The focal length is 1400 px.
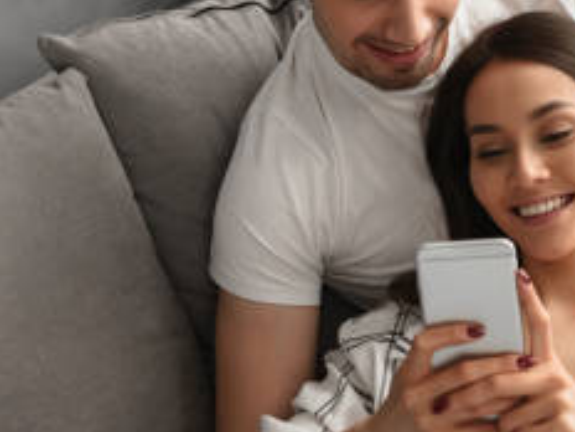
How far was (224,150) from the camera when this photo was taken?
169 centimetres

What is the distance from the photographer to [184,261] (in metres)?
1.70

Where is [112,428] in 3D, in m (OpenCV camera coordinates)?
(-0.20, 0.24, 1.64)

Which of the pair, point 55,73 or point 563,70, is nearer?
point 563,70

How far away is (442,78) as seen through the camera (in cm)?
156

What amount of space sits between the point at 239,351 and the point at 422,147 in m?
0.31

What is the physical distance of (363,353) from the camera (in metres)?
1.51

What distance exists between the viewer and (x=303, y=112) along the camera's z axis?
160cm

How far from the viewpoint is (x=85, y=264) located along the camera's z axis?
1619mm

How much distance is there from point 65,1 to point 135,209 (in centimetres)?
39

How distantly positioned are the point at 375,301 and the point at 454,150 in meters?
0.23

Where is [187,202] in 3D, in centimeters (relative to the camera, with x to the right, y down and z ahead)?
(-12, -2, 168)

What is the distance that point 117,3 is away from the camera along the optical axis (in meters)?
1.97

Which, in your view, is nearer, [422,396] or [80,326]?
[422,396]

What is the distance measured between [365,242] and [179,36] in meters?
0.34

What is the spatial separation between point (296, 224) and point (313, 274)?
6 cm

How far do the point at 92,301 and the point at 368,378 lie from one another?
0.34m

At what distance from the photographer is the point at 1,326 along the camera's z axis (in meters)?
1.56

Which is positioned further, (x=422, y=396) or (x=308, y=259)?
(x=308, y=259)

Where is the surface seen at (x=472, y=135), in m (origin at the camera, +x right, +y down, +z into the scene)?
(0.19, -0.09, 1.47)

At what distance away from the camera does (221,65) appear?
1.70 metres
